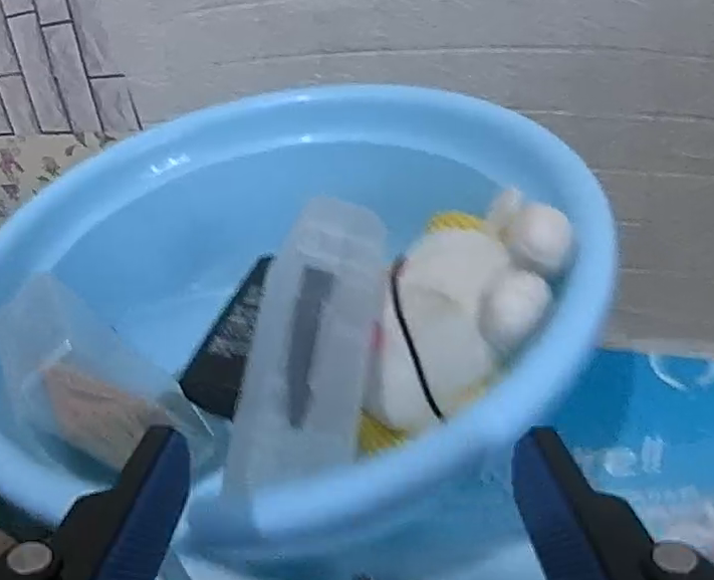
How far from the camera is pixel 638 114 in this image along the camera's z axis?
0.633 meters

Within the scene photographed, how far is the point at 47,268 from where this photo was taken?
0.259m

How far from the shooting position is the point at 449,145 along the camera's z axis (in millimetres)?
285

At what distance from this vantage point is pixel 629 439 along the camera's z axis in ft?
0.767

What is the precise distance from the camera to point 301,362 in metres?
0.192

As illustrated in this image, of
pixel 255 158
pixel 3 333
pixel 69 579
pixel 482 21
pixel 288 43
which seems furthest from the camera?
pixel 288 43

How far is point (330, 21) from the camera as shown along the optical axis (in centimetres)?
66.8

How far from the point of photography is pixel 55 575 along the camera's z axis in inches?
2.78

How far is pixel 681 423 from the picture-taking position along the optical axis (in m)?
0.233

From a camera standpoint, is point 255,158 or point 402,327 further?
point 255,158

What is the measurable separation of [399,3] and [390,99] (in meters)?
0.402

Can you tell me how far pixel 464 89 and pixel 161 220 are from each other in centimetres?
47.6

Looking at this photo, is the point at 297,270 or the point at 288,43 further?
the point at 288,43

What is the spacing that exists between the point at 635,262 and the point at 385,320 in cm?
65.9

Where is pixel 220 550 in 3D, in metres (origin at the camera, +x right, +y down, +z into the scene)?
(-0.030, 0.058, 0.126)

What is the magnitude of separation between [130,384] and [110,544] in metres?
0.122

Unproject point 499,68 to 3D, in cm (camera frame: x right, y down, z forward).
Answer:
(16.2, -24.9, 65.2)

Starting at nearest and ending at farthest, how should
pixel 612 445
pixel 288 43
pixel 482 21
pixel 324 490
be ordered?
pixel 324 490
pixel 612 445
pixel 482 21
pixel 288 43

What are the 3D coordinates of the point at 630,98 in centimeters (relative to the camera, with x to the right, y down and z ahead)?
(30.9, -21.4, 62.3)

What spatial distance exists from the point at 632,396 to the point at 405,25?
532 mm

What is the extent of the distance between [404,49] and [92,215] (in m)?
0.488

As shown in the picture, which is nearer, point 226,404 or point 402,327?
point 402,327

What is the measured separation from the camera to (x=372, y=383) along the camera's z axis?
216 millimetres
